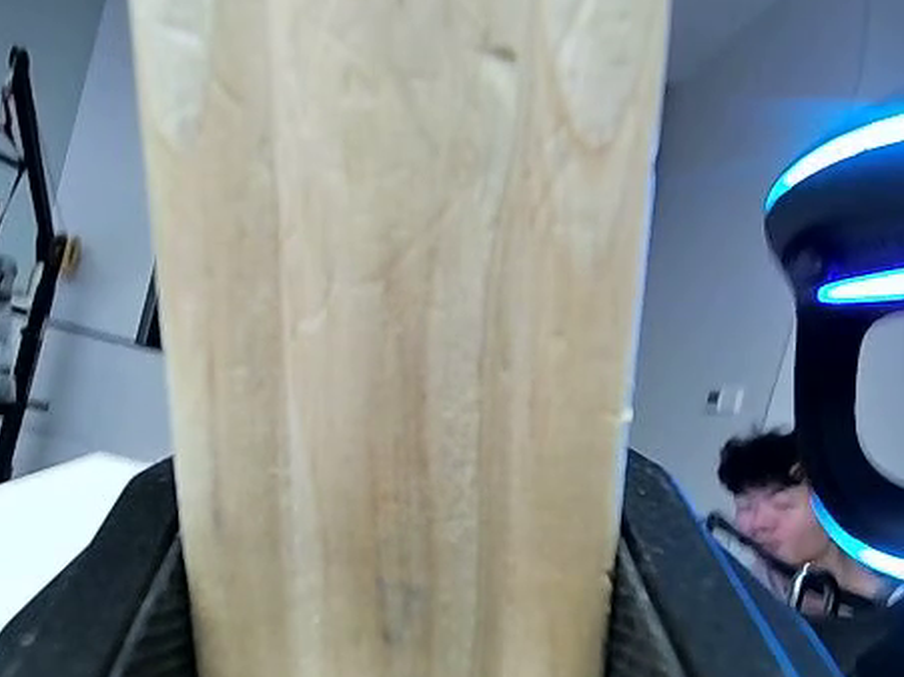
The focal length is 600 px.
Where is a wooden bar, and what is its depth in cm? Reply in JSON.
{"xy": [399, 69], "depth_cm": 5.4}
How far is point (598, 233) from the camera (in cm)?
5.6
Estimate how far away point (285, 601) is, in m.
0.061
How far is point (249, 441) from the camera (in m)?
0.059
